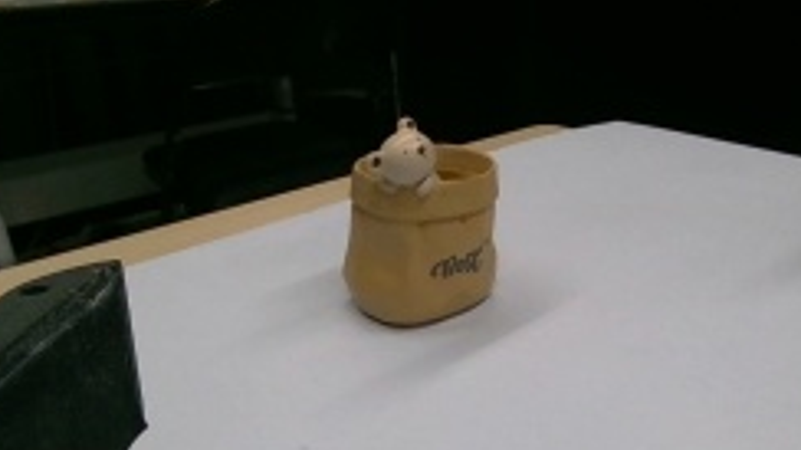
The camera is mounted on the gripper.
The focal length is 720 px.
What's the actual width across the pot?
7.5 cm
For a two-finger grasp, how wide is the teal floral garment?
No teal floral garment in view, so I can't say.
